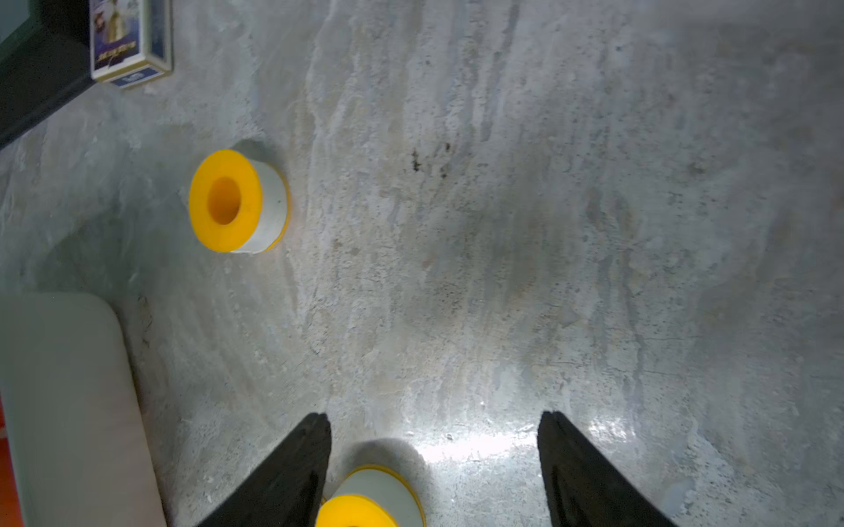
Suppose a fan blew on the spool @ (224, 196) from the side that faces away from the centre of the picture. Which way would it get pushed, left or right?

right

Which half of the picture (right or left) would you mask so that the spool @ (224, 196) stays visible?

right

